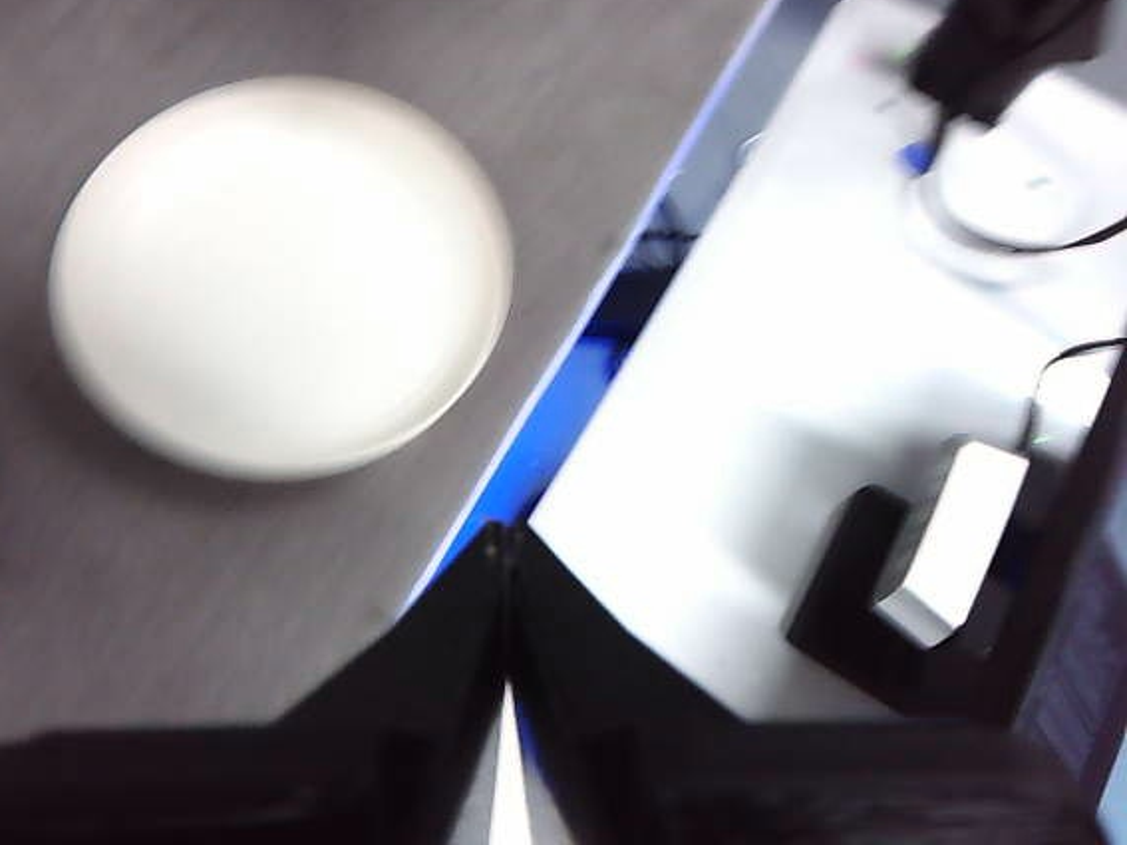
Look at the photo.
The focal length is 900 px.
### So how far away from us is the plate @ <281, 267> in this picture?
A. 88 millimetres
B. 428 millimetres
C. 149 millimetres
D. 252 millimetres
B

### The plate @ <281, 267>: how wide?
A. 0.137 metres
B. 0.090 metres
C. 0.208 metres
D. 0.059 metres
C

